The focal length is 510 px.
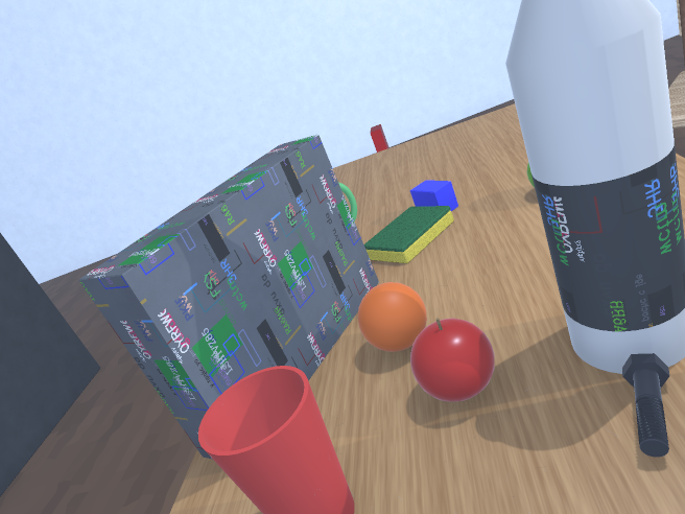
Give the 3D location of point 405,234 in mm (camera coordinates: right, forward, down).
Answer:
(84, 670, -29)

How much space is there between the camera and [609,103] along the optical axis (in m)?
0.279

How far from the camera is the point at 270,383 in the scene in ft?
1.161

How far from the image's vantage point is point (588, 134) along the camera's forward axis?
11.41 inches

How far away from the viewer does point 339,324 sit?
560 millimetres

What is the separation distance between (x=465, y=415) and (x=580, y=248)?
155 mm

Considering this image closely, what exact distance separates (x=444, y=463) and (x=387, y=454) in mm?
47

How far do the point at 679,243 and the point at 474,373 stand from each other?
0.537 feet

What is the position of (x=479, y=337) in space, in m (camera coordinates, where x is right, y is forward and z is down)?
(0.106, 0.387, 0.062)

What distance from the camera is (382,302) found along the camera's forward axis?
18.27 inches

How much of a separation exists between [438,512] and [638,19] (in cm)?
31.6

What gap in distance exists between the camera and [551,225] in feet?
1.132

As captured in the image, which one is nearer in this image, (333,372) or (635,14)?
(635,14)

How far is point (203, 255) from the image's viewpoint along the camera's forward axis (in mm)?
418

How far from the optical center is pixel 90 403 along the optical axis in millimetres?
2086

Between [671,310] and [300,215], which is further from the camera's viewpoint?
[300,215]
